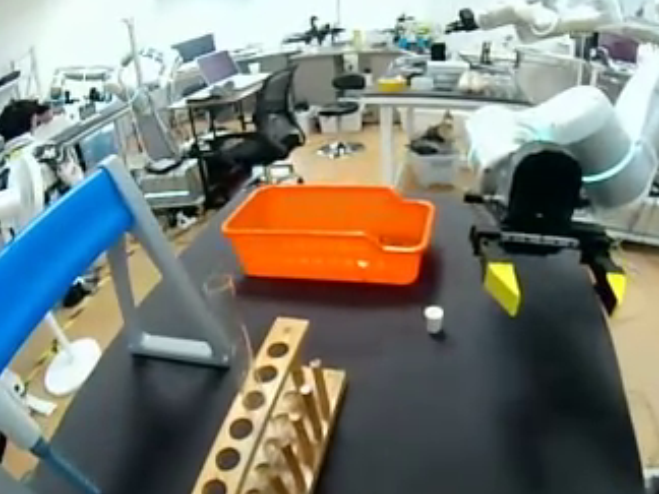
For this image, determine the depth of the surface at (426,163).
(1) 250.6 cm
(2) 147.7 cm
1
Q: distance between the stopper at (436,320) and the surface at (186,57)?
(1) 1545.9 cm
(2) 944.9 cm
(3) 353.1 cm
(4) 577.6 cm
4
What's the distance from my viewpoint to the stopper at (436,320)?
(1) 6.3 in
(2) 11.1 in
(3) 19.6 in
3
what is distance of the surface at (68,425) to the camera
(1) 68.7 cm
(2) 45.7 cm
2
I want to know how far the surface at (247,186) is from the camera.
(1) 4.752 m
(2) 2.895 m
2
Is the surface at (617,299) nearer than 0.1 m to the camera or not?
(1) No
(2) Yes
1
